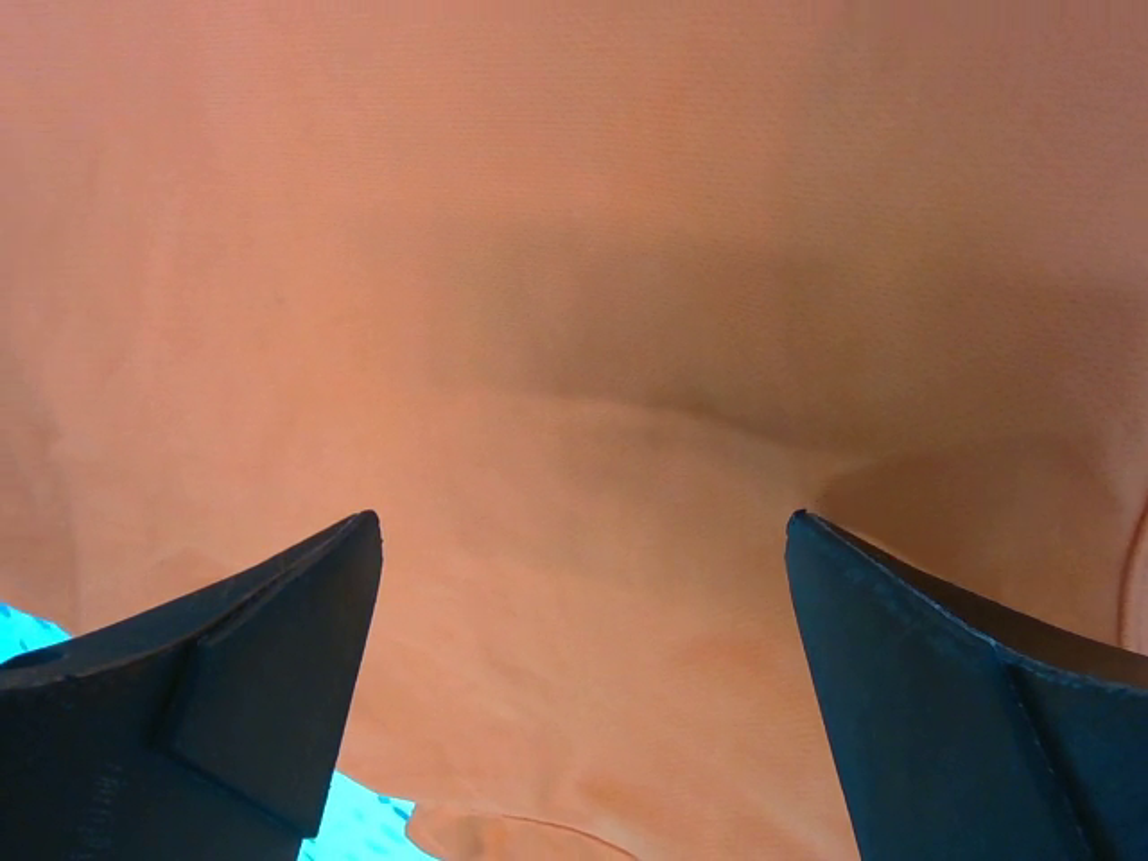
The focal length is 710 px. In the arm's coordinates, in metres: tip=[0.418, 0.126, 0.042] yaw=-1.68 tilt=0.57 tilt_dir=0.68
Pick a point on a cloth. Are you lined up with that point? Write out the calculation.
Cloth: at (580, 287)
Where the gripper would land: (632, 463)
Offset right in the image: about -0.013 m
Offset up in the image: about 0.043 m
Image right, in the arm's axes = (cos(yaw), sin(yaw)) = (cos(-1.68), sin(-1.68)) = (-0.109, -0.994)
Image up, in the arm's axes = (-sin(yaw), cos(yaw)) = (0.994, -0.109)
Move = offset right * image right + offset up * image up = -0.013 * (-0.109, -0.994) + 0.043 * (0.994, -0.109) = (0.044, 0.008) m
New position = tip + move = (0.418, 0.126) + (0.044, 0.008) = (0.462, 0.134) m
Distance to move = sqrt(0.044^2 + 0.008^2) = 0.045 m
Lined up (within 0.02 m)? 0.045 >= 0.02, so no
